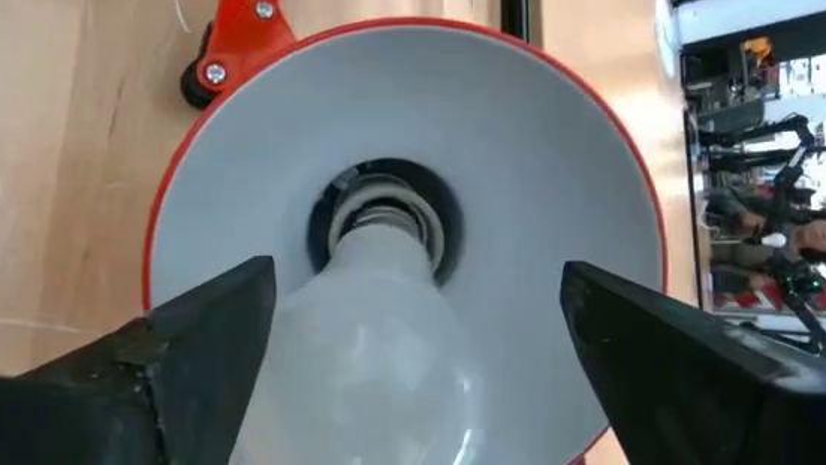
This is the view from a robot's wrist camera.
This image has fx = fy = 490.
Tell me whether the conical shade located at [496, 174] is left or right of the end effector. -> Right.
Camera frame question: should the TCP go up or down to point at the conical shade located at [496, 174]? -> Up.
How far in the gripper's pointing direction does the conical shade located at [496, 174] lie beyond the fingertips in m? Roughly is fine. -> 0.05 m.
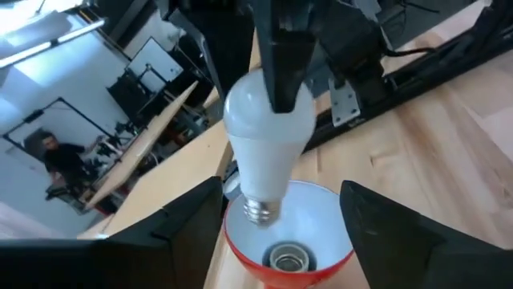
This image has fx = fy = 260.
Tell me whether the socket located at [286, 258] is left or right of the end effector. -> Right.
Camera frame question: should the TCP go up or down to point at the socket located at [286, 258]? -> Down.
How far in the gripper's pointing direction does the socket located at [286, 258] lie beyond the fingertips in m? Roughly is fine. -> 0.13 m.
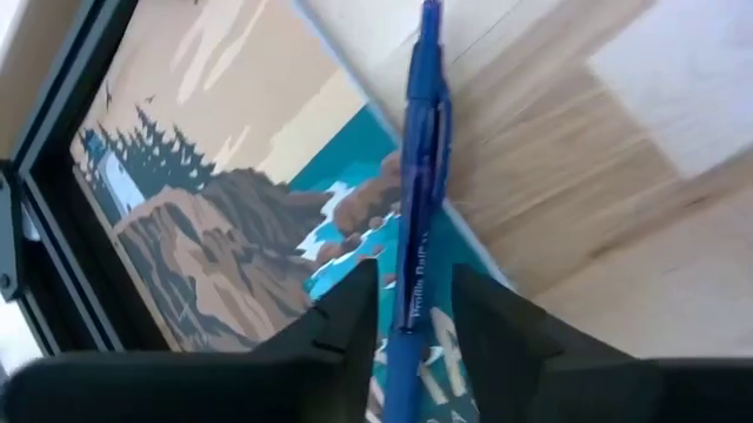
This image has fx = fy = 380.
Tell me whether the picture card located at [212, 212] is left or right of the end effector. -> Left.
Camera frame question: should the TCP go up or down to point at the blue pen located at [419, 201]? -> Up.
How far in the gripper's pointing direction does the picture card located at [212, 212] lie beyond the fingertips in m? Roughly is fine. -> 0.08 m.
